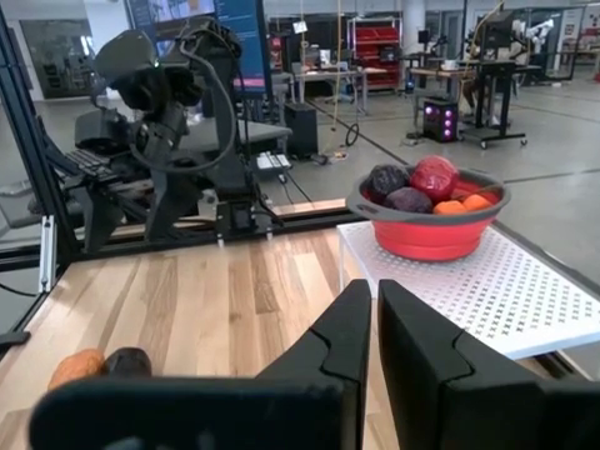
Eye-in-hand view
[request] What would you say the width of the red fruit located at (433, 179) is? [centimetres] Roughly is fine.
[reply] 6 cm or so.
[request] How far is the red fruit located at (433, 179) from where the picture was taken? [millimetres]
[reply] Its depth is about 512 mm.
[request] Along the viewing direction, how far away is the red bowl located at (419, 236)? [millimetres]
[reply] Close to 479 mm.
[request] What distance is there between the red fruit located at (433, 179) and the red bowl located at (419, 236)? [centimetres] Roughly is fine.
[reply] Straight line: 8 cm.
